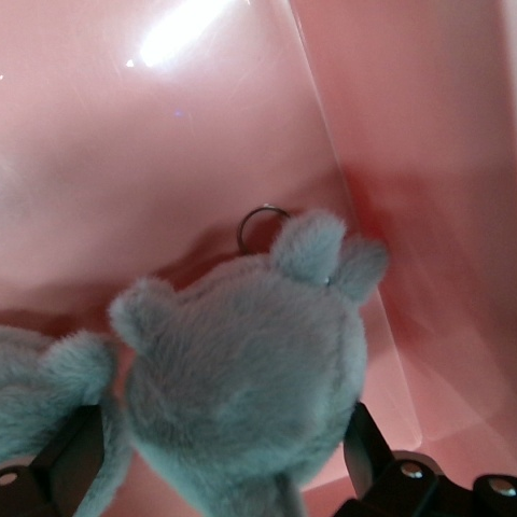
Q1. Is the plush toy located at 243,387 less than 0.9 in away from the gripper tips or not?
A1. no

